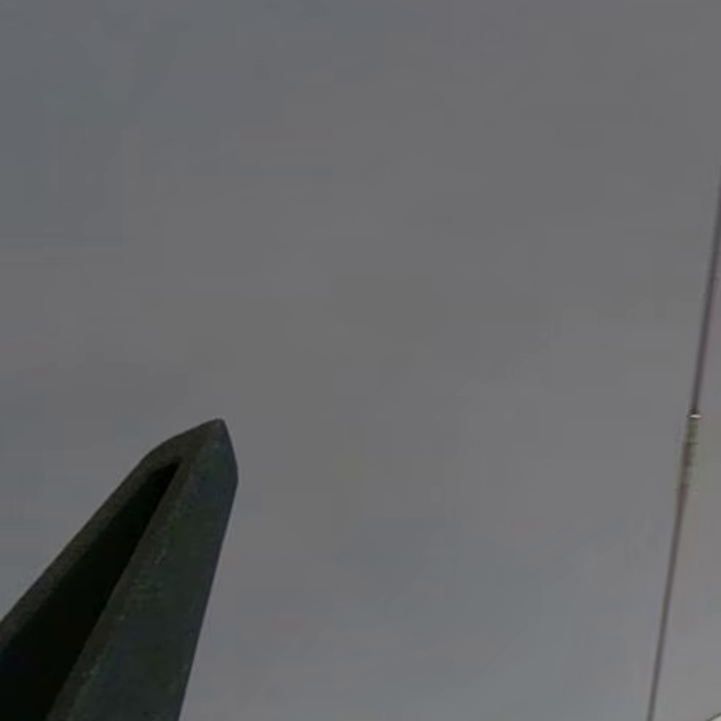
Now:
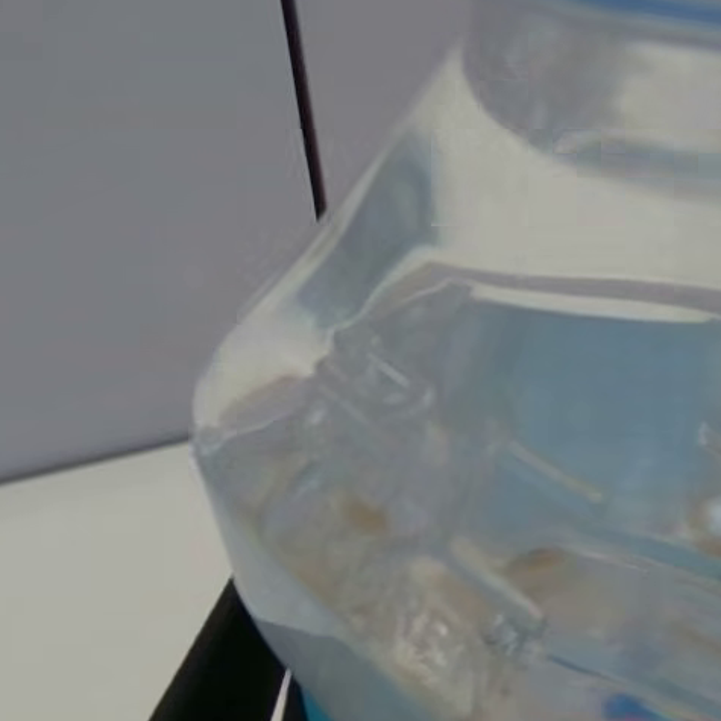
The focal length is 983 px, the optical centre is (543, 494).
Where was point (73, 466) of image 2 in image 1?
out of view
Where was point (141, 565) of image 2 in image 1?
out of view
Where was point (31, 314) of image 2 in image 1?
out of view
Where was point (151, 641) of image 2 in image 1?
out of view
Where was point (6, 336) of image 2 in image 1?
out of view
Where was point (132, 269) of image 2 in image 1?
out of view
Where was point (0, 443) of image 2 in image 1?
out of view
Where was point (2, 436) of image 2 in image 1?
out of view
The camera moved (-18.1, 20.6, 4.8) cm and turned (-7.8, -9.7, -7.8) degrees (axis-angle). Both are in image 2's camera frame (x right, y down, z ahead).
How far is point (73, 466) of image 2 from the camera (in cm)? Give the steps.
Match in image 1: out of view, so can't triangulate
Estimated depth ≈ 34.6 cm
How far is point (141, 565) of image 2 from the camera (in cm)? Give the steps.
Match in image 1: out of view, so can't triangulate
Estimated depth ≈ 31.3 cm
